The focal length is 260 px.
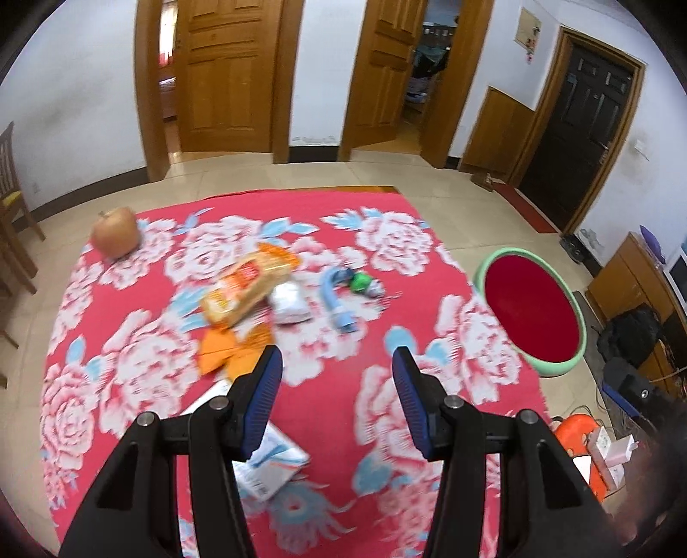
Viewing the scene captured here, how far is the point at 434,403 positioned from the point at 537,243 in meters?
2.090

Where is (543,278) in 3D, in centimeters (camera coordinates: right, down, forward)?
(40.6, -1.2, 41.1)

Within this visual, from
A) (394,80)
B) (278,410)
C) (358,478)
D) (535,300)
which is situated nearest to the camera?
(358,478)

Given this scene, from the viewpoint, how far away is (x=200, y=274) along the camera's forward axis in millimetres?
267

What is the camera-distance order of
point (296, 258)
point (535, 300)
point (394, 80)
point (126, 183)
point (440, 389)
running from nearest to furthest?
point (440, 389)
point (296, 258)
point (535, 300)
point (126, 183)
point (394, 80)

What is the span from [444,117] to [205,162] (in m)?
1.908

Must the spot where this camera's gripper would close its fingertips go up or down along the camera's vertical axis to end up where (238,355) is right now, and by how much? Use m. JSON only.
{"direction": "down", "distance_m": 0.023}

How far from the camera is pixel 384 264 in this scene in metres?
0.317

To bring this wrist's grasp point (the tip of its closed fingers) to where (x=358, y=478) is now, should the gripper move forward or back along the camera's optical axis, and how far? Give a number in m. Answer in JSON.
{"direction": "forward", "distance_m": 0.031}

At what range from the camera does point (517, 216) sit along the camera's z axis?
69.58 inches

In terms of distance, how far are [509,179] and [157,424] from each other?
3.058 metres

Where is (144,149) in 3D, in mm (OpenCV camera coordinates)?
(-1244, -856, 1169)

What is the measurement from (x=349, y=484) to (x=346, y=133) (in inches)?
73.78

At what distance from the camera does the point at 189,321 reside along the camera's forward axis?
0.228 metres

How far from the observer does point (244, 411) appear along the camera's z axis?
7.4cm

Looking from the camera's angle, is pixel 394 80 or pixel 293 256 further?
pixel 394 80

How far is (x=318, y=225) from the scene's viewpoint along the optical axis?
1.149ft

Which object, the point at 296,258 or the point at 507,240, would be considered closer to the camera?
the point at 296,258

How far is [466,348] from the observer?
25.3 centimetres

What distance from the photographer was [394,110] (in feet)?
6.678

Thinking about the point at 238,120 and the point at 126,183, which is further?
the point at 238,120

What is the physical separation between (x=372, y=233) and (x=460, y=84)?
2.030m

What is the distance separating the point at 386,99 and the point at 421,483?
8.128ft

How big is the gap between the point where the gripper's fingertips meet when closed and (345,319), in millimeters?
107

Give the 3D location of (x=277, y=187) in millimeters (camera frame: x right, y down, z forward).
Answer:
(-363, -556, 1422)

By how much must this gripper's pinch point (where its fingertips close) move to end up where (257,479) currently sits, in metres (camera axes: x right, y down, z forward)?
(-0.055, 0.097, 0.005)

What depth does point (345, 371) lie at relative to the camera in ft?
0.729
